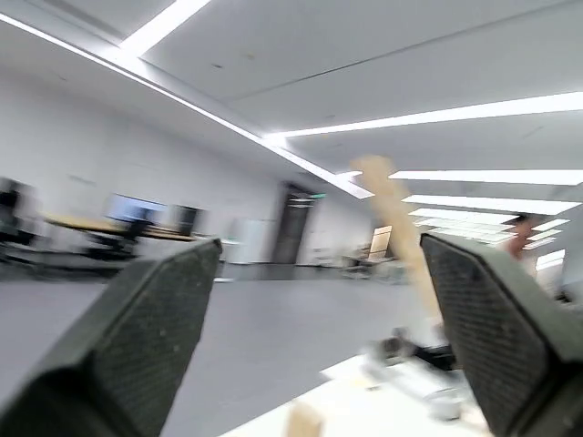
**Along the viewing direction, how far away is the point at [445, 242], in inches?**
around 3.0 in

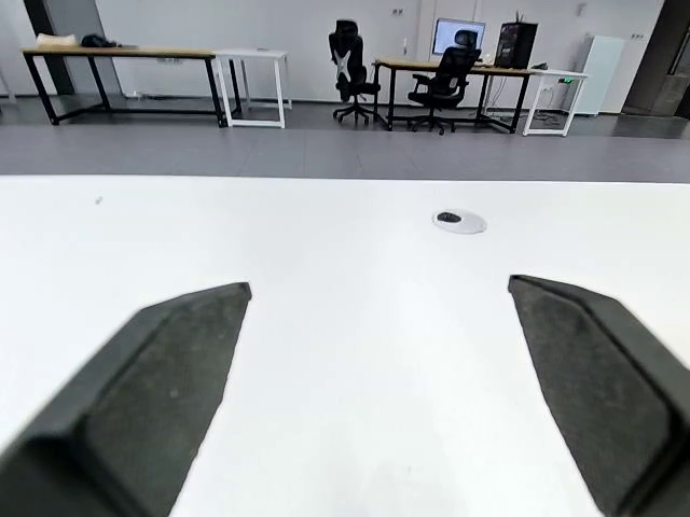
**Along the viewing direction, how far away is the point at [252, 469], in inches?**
around 6.7 in

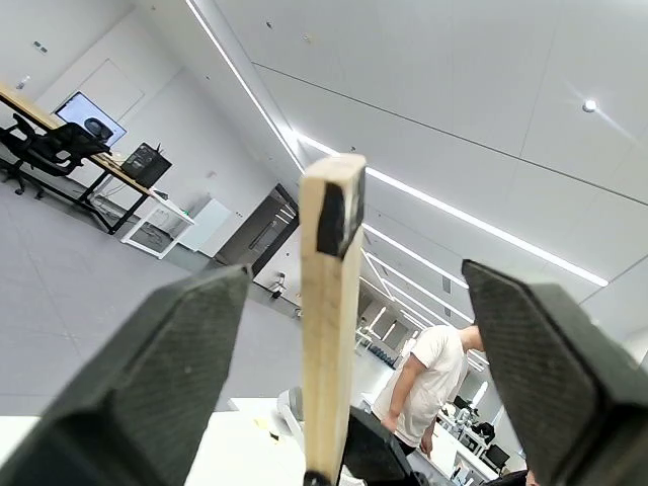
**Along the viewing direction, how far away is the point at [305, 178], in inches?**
around 3.2 in

